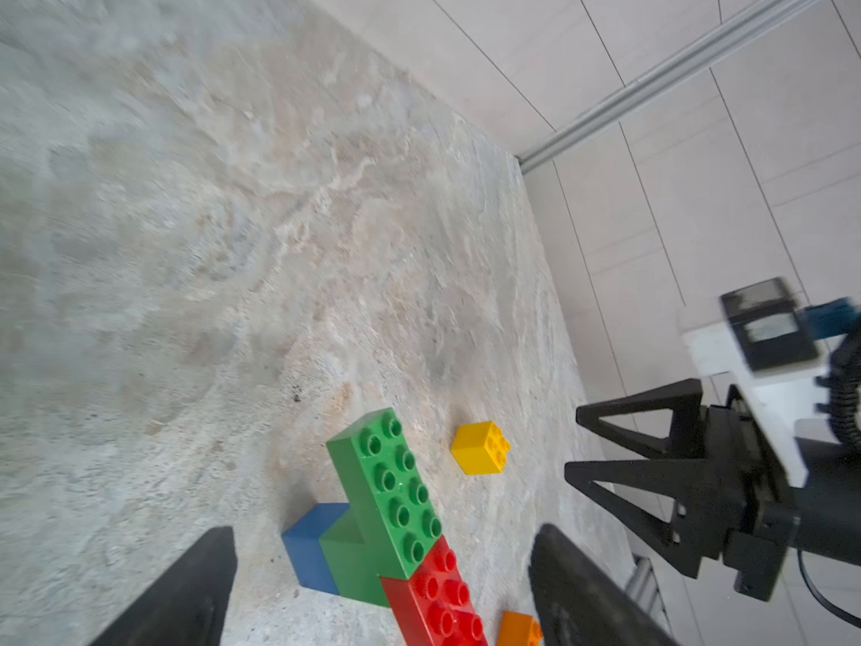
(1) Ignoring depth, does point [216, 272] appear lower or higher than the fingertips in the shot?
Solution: Higher.
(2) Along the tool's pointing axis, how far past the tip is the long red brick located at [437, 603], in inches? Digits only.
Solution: 1.4
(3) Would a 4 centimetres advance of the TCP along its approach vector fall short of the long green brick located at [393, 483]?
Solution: Yes.
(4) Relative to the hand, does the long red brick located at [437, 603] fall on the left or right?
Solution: right
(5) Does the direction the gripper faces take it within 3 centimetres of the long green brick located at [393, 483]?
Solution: No.
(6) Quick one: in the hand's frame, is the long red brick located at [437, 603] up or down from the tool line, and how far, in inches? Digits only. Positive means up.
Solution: -3.6
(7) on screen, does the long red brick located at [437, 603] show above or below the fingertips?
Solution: Below.
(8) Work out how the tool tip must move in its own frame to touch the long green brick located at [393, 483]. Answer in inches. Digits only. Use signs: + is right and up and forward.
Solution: 0.2, -1.8, 2.2
